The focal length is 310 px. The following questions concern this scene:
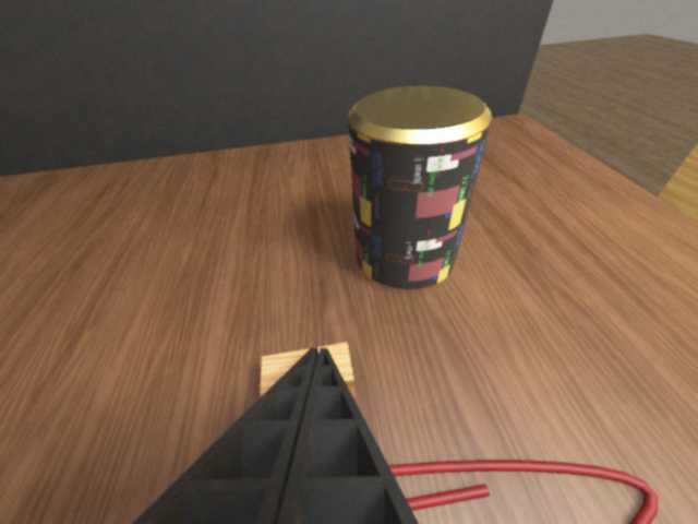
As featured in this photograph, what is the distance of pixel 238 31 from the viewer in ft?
1.118

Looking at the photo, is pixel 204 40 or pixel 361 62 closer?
pixel 204 40

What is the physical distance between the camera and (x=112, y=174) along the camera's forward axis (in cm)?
36.8

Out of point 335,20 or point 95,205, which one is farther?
point 335,20

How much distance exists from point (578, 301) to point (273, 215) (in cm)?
24.6

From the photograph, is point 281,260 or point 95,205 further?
point 95,205

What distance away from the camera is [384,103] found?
166 mm

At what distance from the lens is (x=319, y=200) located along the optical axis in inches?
11.86

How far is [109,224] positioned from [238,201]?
0.396ft

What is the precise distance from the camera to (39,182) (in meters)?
0.363

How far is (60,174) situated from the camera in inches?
14.80

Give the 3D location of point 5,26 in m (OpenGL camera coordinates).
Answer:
(-0.347, 0.238, -0.311)

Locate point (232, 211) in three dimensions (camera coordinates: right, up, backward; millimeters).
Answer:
(-112, 49, -297)

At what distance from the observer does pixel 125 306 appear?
0.219m

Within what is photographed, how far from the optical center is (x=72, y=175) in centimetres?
37.2

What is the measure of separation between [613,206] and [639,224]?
0.084 feet

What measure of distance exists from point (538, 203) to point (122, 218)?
0.390 m
